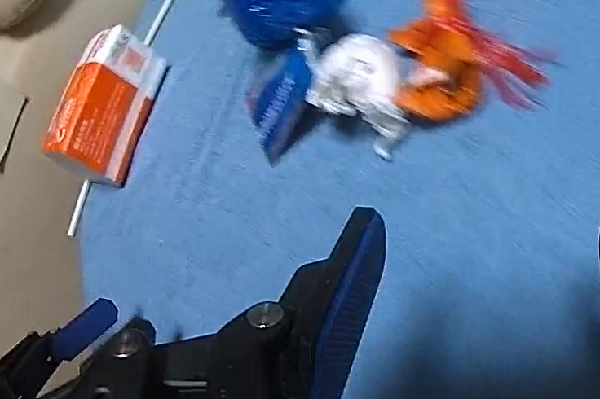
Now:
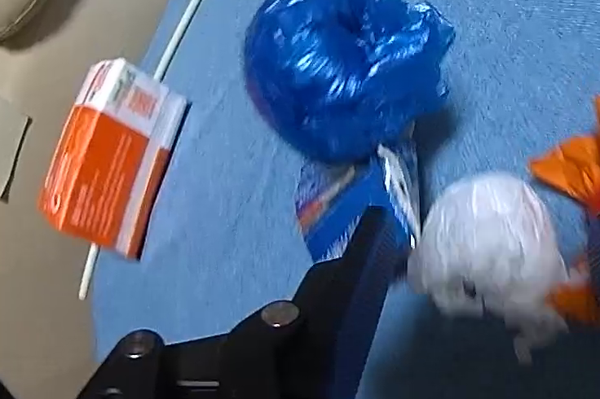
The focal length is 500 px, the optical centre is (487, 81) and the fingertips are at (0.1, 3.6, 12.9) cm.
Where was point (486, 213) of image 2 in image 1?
[353, 47]
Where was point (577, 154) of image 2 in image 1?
[420, 27]
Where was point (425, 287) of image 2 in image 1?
[316, 97]
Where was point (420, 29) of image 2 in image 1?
out of view
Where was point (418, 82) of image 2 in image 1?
out of view
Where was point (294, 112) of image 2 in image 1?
[246, 1]
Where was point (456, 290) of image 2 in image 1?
[336, 94]
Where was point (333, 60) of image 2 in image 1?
out of view
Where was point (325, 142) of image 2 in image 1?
[263, 19]
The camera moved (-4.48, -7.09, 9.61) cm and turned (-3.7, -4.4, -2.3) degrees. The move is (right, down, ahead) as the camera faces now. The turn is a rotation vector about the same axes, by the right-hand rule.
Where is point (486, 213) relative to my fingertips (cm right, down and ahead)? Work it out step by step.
Match in image 1: (353, 47)
Lens distortion: small
Without the rotation = (353, 47) rotated by (3.7, 4.4, 2.3) degrees = (395, 11)
Parallax in y = 11 - 213 = -202 px
Pixels from centre = 11 - 81 = -70 px
Depth = (focal length · move down - pixels from centre · move ahead) / parallax = (500 · (-7.09) - (-70) · 9.61) / (-202) = (-3545 - (-672.7)) / (-202) = -2872.3 / (-202) = 14.2 cm
Right of the camera = (x - centre x) · depth / focal length = (486 - 487) · 14.2 / 500 = 0.0 cm
Down from the camera = (y - centre y) · depth / focal length = (213 - 81) · 14.2 / 500 = 3.7 cm
From the fingertips = (right, down, depth) - fingertips = (0.0, 3.7, 14.2) - (0.1, 3.6, 12.9) = (-0.1, 0.1, 1.3) cm
Would closing now pinch that exact spot? maybe
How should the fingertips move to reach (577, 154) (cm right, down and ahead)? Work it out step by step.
Match in image 1: (420, 27)
Lens distortion: small
Without the rotation = (420, 27) rotated by (3.7, 4.4, 2.3) degrees = (461, -7)
Parallax in y = -7 - 154 = -161 px
Pixels from centre = -7 - 81 = -88 px
Depth = (focal length · move down - pixels from centre · move ahead) / parallax = (500 · (-7.09) - (-88) · 9.61) / (-161) = (-3545 - (-845.68)) / (-161) = -2699.32 / (-161) = 16.8 cm
Right of the camera = (x - centre x) · depth / focal length = (577 - 487) · 16.8 / 500 = 3.0 cm
Down from the camera = (y - centre y) · depth / focal length = (154 - 81) · 16.8 / 500 = 2.5 cm
From the fingertips = (right, down, depth) - fingertips = (3.0, 2.5, 16.8) - (0.1, 3.6, 12.9) = (2.9, -1.1, 3.9) cm
Would closing now pinch that exact spot? no
